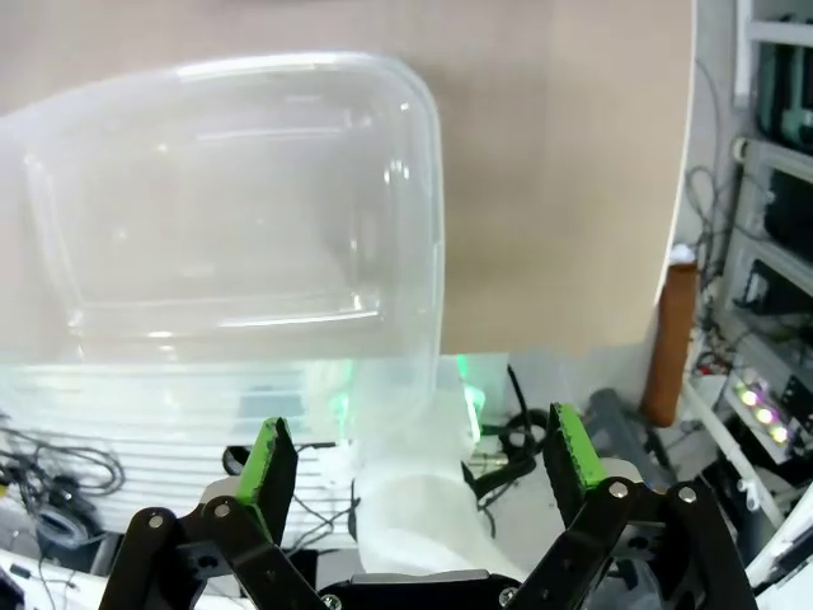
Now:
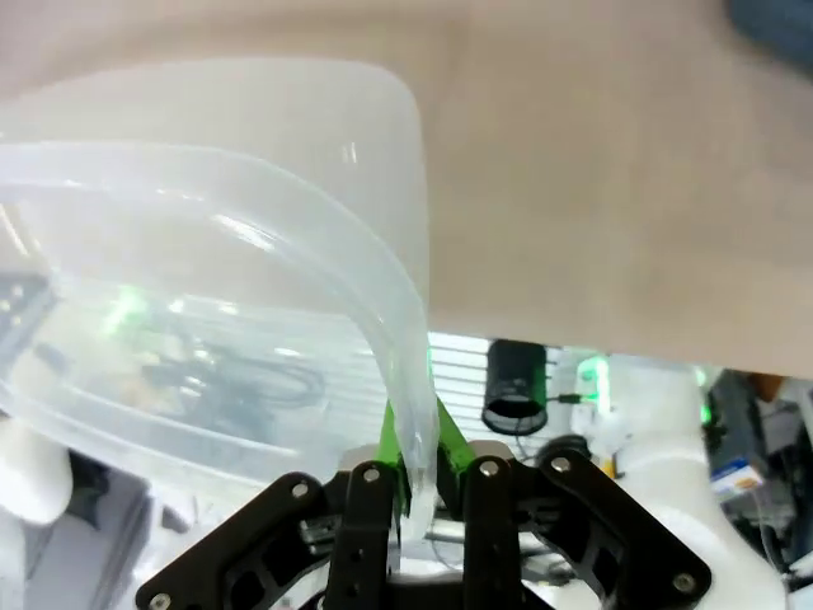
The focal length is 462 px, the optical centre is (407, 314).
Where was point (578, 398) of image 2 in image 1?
[334, 443]
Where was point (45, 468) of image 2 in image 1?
out of view
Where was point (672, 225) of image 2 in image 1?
[254, 197]
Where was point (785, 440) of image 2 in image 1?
[708, 460]
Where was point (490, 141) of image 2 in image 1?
[81, 167]
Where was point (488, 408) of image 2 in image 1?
[233, 460]
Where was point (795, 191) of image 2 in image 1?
[389, 111]
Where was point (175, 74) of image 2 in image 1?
out of view
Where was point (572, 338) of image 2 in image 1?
[221, 350]
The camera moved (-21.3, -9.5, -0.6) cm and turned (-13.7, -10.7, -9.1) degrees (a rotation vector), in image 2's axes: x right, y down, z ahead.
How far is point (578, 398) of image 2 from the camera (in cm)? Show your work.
In image 1: (334, 443)
Lens distortion: too large to triangulate
Estimated depth ~ 55.5 cm
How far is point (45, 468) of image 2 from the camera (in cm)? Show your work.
In image 1: out of view, so can't triangulate
Estimated depth ~ 42.7 cm
